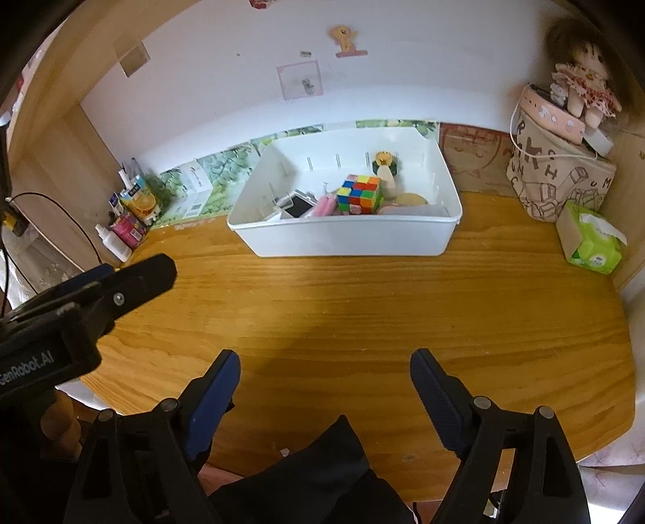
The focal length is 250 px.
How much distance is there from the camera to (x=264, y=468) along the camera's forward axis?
23.6cm

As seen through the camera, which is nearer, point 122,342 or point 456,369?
point 456,369

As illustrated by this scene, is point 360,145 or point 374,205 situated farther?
point 360,145

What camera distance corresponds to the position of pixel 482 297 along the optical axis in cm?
28.9

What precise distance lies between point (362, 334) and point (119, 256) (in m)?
0.642

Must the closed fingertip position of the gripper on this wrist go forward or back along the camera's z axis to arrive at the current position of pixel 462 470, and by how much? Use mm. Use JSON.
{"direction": "back", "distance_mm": 86}

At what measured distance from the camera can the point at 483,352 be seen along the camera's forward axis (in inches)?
10.01

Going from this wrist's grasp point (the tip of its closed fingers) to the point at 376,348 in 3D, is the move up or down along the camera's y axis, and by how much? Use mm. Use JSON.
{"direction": "down", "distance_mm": 39}

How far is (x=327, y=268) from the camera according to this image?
360 mm

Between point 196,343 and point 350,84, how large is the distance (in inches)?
19.49

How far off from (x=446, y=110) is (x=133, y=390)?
75.4 centimetres

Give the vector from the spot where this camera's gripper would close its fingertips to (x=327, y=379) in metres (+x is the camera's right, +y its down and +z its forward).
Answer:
(0.000, 0.076, 0.152)

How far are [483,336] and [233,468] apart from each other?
1.185 feet

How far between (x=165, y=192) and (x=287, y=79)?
47.3cm

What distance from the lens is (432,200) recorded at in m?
0.381

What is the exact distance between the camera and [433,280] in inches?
12.49

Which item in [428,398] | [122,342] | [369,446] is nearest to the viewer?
[428,398]

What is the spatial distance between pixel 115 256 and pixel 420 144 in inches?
30.60

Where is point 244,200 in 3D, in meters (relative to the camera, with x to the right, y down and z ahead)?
(-0.131, -0.135, 0.364)

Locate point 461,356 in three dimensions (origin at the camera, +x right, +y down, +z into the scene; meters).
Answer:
(0.162, 0.086, 0.260)

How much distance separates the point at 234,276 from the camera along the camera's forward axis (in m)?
0.390

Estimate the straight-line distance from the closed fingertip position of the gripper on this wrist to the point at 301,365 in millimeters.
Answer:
182

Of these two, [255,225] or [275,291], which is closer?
[255,225]

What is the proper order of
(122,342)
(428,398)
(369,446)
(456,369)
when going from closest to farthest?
(428,398) < (369,446) < (456,369) < (122,342)

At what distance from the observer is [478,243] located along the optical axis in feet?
1.080

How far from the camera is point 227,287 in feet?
1.257

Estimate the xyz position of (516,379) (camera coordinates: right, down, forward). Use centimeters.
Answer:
(23.4, 11.7, 22.5)
